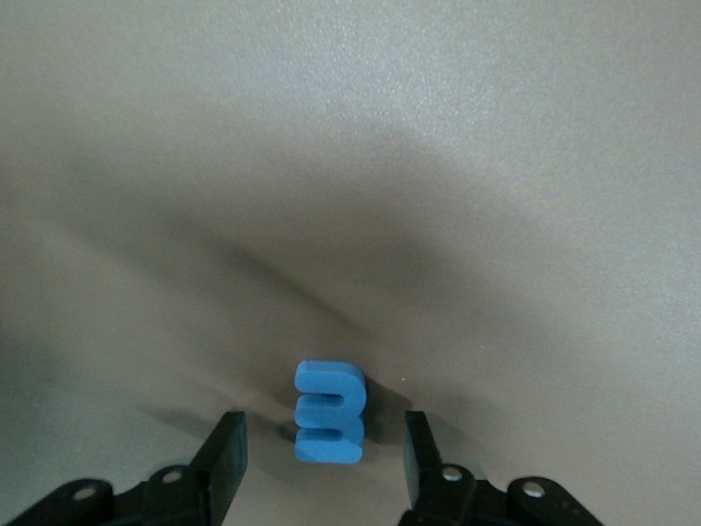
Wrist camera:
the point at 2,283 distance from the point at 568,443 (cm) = 20.3
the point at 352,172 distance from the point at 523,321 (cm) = 7.4
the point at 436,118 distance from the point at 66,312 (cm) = 13.4
